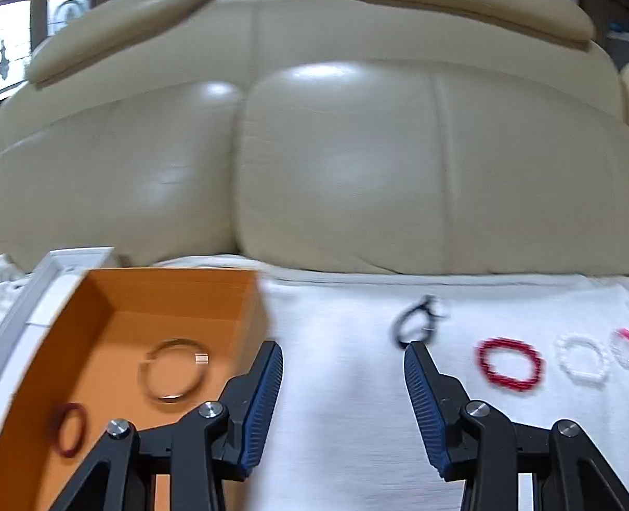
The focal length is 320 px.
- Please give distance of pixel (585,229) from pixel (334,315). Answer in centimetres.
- Roughly 33.2 centimetres.
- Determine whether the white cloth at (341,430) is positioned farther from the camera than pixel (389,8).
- Nope.
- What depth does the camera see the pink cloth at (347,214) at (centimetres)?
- Not found.
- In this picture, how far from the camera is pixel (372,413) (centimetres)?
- Roughly 20.9 centimetres.
